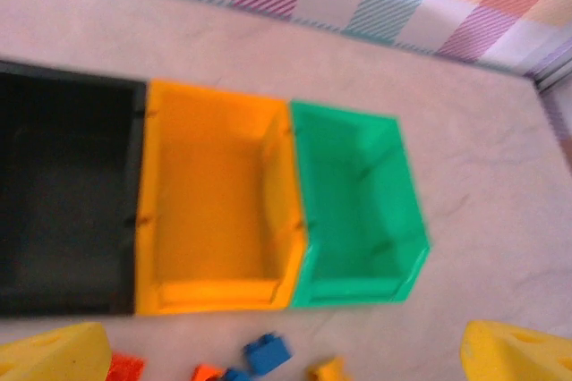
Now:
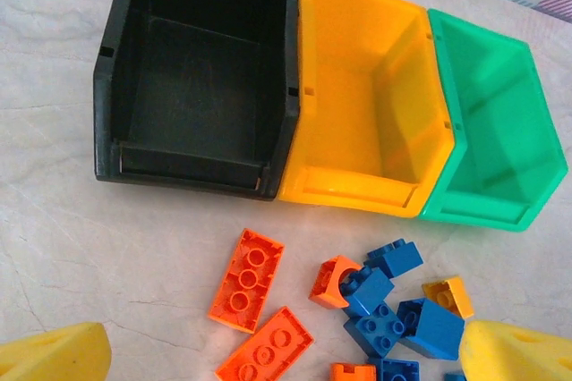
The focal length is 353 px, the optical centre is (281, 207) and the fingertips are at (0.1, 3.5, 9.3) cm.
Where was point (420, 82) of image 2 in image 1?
[280, 179]
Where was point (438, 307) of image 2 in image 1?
out of view
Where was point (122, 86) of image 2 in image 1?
out of view
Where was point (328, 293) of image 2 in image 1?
out of view
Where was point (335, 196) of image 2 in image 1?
[195, 303]
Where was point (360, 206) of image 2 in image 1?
[225, 307]
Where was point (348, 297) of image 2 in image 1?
out of view
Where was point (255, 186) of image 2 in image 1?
[109, 309]
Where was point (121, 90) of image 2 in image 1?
out of view
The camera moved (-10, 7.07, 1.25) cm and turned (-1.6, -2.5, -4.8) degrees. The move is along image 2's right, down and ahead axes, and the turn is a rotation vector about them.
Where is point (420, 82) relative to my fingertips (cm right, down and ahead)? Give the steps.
In image 1: (280, 179)
Lens distortion: small
Corrected for the turn = (280, 179) rotated by (1.6, 2.5, 4.8) degrees = (298, 170)
Shift in x = 298 - 420 = -122 px
Pixels from centre = 298 - 281 = 17 px
Depth = (focal length × move right - pixels from centre × move ahead) / shift = (353 × (-10) - 17 × 1.25) / (-122) = (-3530 - 21.25) / (-122) = -3551.25 / (-122) = 29.1 cm
Right of the camera ≈ 11.6 cm
Down from the camera ≈ -10.4 cm
Offset = (right, down, depth) - fingertips = (11.6, -10.4, 29.1) - (0.1, 3.5, 9.3) = (11.5, -13.9, 19.8) cm
If I closed now, would that point be between the fingertips? no
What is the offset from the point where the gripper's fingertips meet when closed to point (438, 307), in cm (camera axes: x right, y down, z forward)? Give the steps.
In image 1: out of view, so can't triangulate
Depth by eye ≈ 26.4 cm
Right of the camera ≈ 11.9 cm
Down from the camera ≈ 7.5 cm
Offset = (right, down, depth) - fingertips = (11.9, 7.5, 26.4) - (0.1, 3.5, 9.3) = (11.8, 4.0, 17.1) cm
If I closed now, would that point be between the fingertips? no
